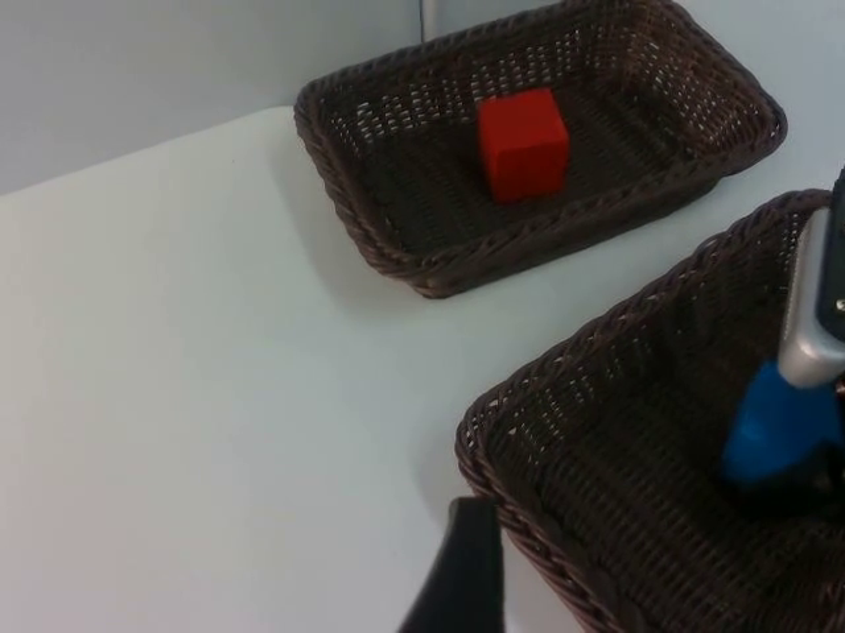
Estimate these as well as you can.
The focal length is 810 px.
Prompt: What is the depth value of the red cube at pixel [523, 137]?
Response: 0.528 m

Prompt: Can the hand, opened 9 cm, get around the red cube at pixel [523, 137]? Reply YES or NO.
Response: YES

